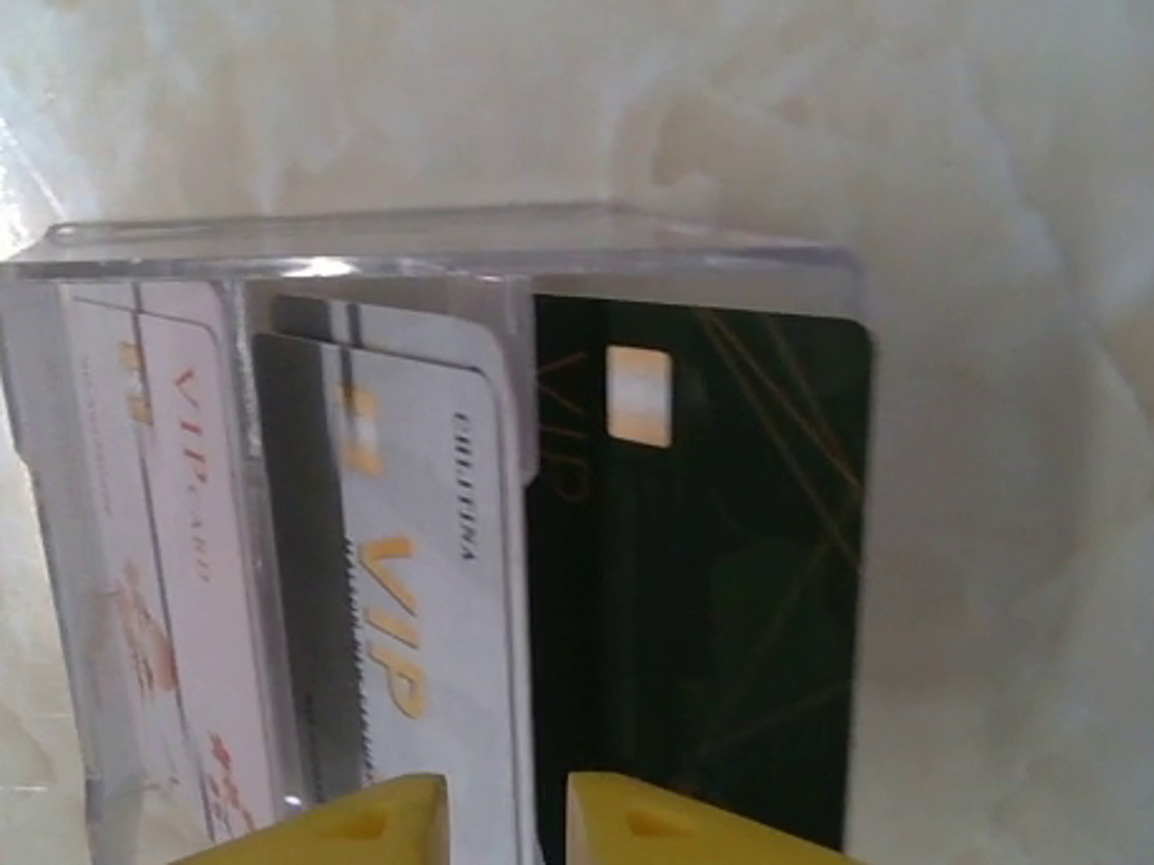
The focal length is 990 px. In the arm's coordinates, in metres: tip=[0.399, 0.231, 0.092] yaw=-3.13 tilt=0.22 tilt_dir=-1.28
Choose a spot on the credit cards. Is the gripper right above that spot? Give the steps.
Credit cards: at (431, 592)
Going straight down, the gripper lands at: (520, 696)
Gap right in the picture ~ -0.012 m
Gap up in the picture ~ 0.010 m
Picture right, in the arm's axes = (cos(yaw), sin(yaw)) = (cos(-3.13), sin(-3.13)) = (-1.000, -0.012)
Picture up, in the arm's axes = (-sin(yaw), cos(yaw)) = (0.012, -1.000)
Move = gap right * picture right + gap up * picture up = -0.012 * (-1.000, -0.012) + 0.010 * (0.012, -1.000) = (0.012, -0.010) m
Goal = tip + move = (0.399, 0.231) + (0.012, -0.010) = (0.411, 0.221) m
Length of the move = sqrt(0.012**2 + (-0.010)**2) = 0.016 m
Lined up (within 0.02 m)? 0.016 < 0.02, so yes
